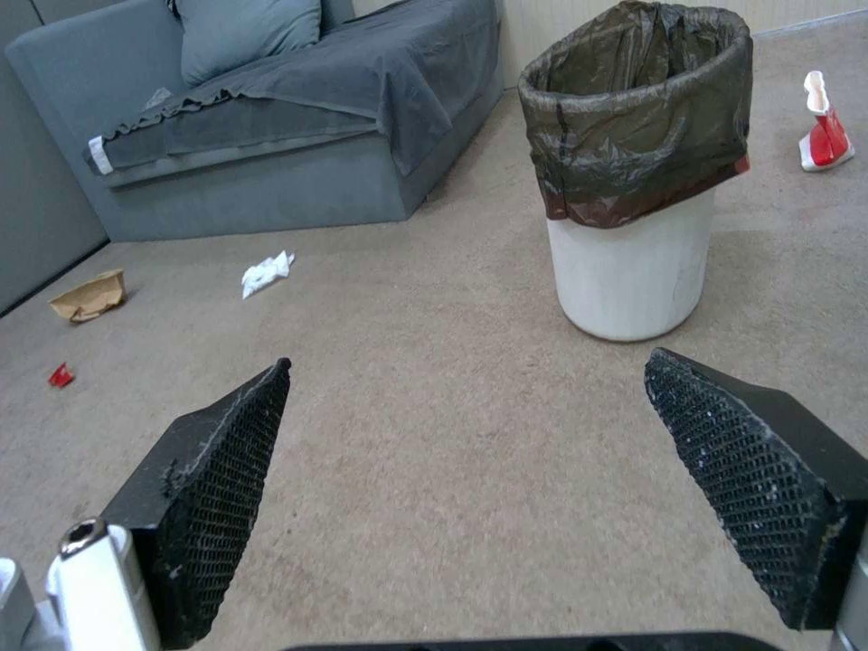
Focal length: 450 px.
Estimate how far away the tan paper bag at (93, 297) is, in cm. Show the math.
Actual span ≈ 18.8 cm
Edge pixels: (59, 315), (123, 283)
Apparent span = √((123 - 59)² + (315 - 283)²) = 72 px
Distance from the camera = focal length · actual span / apparent span = 450 · 18.8 / 72 = 117.5 cm
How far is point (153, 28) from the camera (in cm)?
166.9
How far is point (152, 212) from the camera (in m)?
1.49
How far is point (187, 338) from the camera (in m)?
0.97
